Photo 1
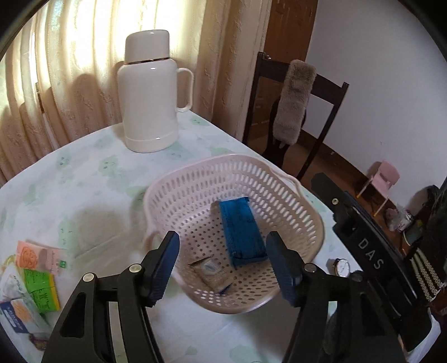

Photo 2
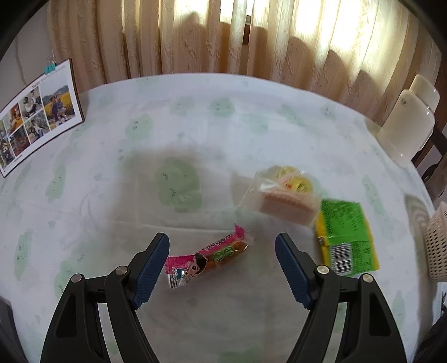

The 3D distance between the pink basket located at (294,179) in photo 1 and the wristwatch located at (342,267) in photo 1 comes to 15.4 centimeters.
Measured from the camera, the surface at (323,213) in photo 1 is 27.4 centimeters away.
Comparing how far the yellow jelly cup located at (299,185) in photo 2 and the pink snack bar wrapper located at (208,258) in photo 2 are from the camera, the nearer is the pink snack bar wrapper.
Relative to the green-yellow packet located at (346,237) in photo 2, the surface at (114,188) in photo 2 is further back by 2.6 centimeters.
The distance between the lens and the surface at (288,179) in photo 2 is 14.3 centimeters.
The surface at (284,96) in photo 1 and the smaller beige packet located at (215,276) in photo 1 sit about 66.7 centimeters from each other.
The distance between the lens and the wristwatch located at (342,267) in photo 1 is 18.8 centimeters.
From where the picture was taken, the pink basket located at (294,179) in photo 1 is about 20.8 centimeters away.
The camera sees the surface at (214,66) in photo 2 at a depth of 59.1 centimeters.
